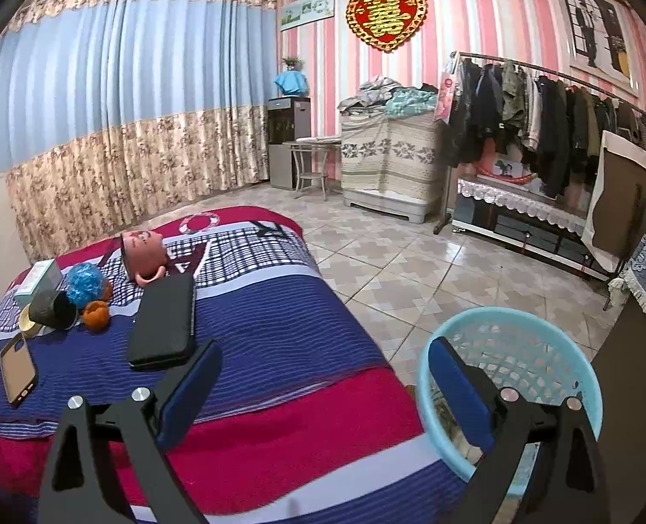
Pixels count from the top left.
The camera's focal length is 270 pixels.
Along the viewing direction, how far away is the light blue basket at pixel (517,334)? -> ~0.29 metres
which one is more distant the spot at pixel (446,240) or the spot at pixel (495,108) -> the spot at pixel (446,240)
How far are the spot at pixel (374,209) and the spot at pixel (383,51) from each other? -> ~1.52 metres
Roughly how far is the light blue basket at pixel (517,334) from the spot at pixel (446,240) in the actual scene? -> ~1.51 metres
